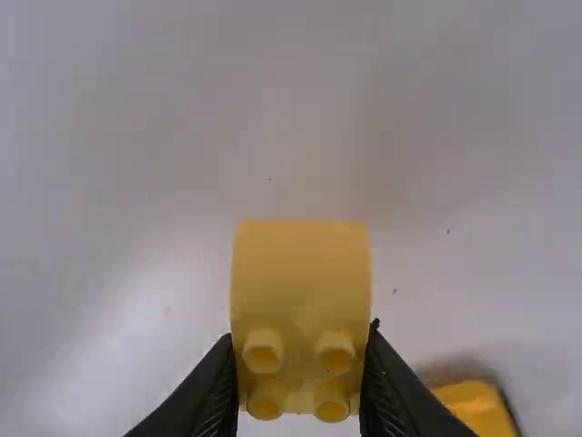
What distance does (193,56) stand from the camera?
11.3 cm

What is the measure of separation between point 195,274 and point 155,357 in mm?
56

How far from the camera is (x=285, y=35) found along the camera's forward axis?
0.107 meters

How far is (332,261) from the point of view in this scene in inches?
3.19

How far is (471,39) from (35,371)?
247 millimetres

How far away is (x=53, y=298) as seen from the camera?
16.4 cm

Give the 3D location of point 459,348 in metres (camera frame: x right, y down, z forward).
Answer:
(0.066, 0.052, 0.146)

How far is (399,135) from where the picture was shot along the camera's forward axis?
0.115 metres

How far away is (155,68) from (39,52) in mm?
41

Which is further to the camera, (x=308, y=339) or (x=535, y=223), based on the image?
(x=535, y=223)

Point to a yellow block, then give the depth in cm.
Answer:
[299, 282], 8.0 cm

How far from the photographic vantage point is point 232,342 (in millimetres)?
84

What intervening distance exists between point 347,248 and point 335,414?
40mm

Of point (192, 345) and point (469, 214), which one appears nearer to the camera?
point (469, 214)

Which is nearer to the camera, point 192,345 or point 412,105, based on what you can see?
point 412,105

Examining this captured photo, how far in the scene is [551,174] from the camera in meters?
0.113

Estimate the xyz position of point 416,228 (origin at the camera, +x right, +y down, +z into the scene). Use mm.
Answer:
(42, 3, 127)

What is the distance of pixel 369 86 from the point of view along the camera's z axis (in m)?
0.110
